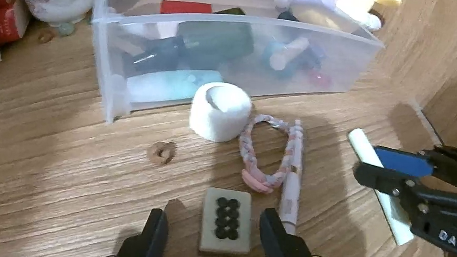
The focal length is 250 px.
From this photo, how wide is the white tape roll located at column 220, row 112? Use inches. 1.5 in
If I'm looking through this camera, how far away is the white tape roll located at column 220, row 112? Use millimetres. 153 mm
